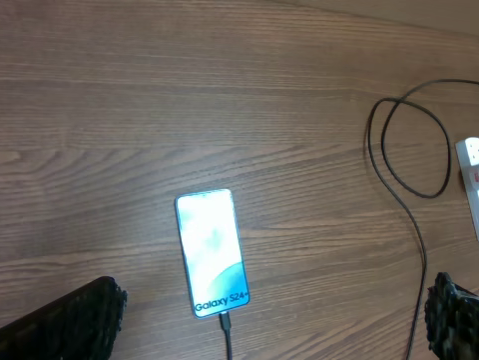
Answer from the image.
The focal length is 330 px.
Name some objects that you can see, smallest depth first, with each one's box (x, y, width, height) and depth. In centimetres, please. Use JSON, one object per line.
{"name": "black charging cable", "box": [220, 312, 13, 48], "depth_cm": 42.2}
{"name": "smartphone", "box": [176, 189, 74, 129], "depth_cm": 43.1}

